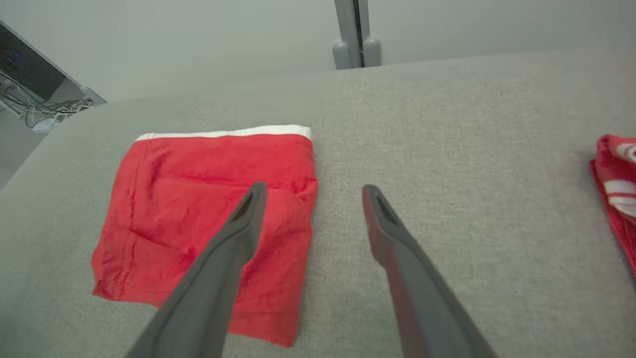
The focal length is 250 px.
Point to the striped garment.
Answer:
(616, 189)

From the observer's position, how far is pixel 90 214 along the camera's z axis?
28.7 cm

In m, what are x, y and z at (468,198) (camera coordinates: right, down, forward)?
(0.116, 0.017, 0.185)

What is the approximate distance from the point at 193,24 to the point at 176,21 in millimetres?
44

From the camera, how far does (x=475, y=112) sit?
22.8cm

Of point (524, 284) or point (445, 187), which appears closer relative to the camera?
point (524, 284)

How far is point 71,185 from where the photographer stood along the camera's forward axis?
33.4 centimetres

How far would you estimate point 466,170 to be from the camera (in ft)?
0.65

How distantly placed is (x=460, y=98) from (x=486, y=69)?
0.06 m

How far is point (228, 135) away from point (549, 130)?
0.28 metres

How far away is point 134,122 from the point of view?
388mm

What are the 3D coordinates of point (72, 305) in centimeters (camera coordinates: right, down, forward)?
(-24.4, 13.1, 22.8)

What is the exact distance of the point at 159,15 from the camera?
57.9 cm

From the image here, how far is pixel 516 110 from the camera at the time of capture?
0.720 ft

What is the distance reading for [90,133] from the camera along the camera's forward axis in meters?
0.42

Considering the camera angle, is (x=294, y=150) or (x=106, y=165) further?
(x=106, y=165)

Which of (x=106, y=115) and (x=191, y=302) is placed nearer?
(x=191, y=302)

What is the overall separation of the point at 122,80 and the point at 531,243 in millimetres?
1102
